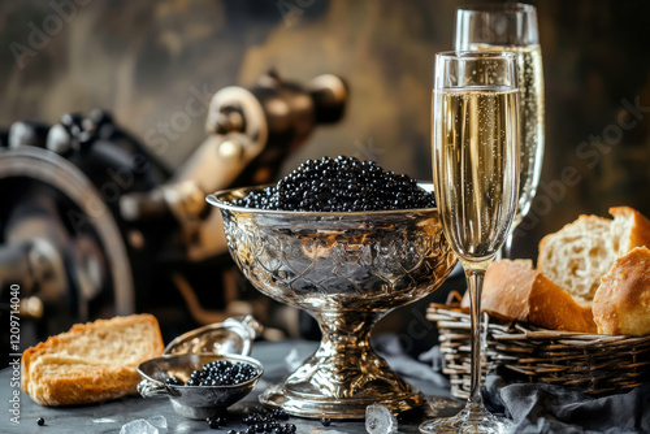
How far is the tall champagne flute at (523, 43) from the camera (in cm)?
112.5
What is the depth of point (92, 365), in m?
1.103
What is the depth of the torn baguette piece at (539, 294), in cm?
105.7
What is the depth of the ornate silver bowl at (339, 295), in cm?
104.1
